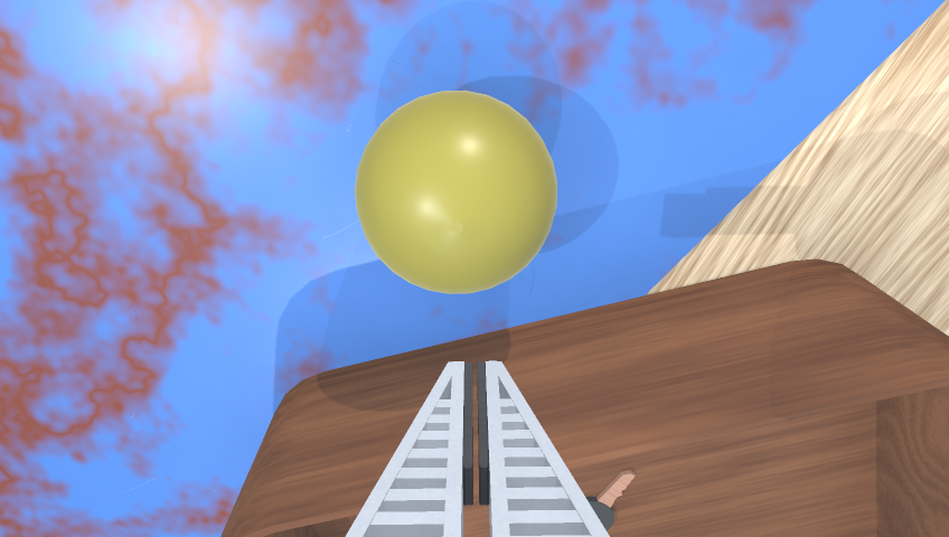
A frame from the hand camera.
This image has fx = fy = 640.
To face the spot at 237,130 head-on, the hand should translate 0.087 metres to the left and 0.020 metres up.
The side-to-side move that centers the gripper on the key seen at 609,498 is 0.064 metres to the right.
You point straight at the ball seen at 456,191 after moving 0.005 metres to the left and 0.015 metres up.
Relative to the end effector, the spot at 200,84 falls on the left.
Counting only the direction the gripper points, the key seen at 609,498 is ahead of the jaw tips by 0.131 metres.
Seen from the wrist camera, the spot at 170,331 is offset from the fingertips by 0.127 metres to the left.
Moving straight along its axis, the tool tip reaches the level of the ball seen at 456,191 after 0.071 metres.
